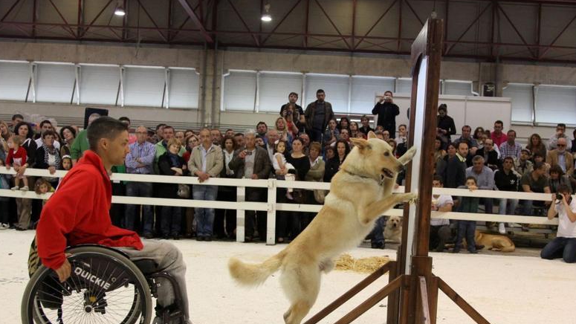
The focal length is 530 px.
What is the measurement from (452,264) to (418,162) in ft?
14.1

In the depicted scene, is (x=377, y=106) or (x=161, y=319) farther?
(x=377, y=106)

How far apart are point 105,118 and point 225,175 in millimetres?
5805

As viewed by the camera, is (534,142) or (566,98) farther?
(566,98)

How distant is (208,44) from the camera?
1883cm

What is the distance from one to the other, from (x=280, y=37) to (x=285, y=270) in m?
15.9

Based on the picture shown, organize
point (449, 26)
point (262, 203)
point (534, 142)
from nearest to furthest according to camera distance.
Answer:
1. point (262, 203)
2. point (534, 142)
3. point (449, 26)

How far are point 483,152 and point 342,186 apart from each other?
7.52m

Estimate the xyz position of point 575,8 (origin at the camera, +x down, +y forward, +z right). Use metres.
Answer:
(-5.21, 18.04, 9.76)

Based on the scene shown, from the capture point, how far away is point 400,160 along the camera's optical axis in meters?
3.96

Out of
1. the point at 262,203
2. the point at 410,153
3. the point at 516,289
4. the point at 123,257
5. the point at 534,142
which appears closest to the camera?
the point at 123,257

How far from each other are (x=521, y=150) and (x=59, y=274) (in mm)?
10375

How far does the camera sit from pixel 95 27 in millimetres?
18987

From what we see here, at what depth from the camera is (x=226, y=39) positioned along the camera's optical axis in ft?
61.9

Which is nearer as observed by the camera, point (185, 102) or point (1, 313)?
point (1, 313)

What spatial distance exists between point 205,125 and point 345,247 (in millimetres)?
15352

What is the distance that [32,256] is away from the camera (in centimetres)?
319

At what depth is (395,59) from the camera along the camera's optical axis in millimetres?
18444

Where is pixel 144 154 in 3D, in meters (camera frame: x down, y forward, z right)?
(-0.13, 8.93, -2.39)

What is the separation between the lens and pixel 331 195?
399 centimetres

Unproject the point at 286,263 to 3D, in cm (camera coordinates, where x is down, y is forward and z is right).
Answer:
(70, 367, -1)

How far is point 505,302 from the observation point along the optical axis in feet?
17.1

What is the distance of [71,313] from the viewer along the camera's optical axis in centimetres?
408
